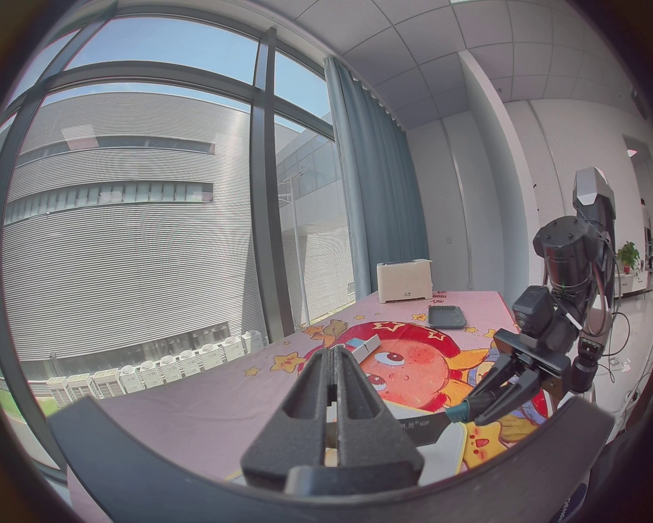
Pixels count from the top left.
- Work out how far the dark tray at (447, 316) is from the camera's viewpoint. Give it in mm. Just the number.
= 467
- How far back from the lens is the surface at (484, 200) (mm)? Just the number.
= 2078
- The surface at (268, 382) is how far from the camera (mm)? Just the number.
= 298
